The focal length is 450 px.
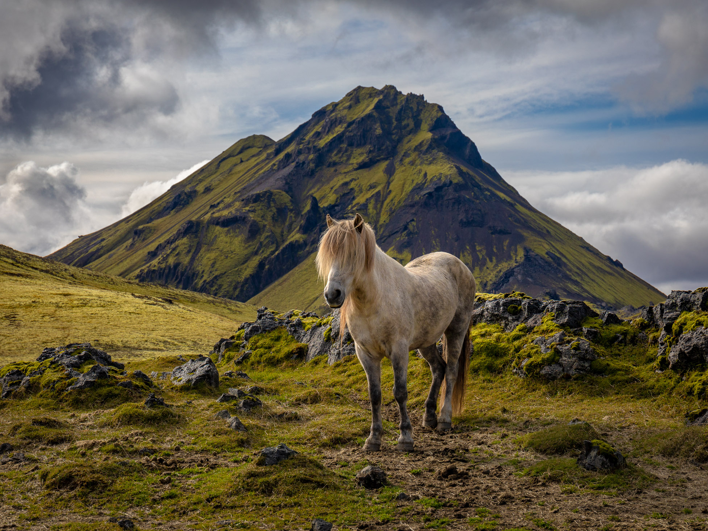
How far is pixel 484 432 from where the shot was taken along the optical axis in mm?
12314

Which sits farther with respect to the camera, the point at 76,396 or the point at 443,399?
the point at 76,396

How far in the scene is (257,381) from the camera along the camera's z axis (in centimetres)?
2201

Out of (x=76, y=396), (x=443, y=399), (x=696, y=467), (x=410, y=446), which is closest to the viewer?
(x=696, y=467)

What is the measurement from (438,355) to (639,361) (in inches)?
285

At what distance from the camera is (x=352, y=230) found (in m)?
10.2

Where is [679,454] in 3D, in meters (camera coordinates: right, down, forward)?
(6.69, 3.89, 9.33)

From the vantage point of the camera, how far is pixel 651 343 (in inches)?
622

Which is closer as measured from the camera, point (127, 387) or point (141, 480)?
point (141, 480)

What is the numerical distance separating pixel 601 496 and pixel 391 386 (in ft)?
34.8

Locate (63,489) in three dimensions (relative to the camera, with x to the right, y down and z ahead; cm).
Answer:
(-551, 425, 861)

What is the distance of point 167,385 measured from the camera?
19.5 metres

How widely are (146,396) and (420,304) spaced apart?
11556 mm

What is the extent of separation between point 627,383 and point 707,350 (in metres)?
2.35

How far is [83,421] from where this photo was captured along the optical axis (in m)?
14.2

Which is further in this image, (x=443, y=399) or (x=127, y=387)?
(x=127, y=387)

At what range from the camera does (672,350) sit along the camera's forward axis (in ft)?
46.2

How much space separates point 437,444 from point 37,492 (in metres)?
8.64

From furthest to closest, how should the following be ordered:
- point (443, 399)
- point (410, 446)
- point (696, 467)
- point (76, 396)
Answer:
point (76, 396)
point (443, 399)
point (410, 446)
point (696, 467)

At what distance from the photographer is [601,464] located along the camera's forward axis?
8792mm

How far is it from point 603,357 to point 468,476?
910cm

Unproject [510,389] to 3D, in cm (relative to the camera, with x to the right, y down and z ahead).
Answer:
(545, 431, 1580)

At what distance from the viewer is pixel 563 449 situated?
32.6ft
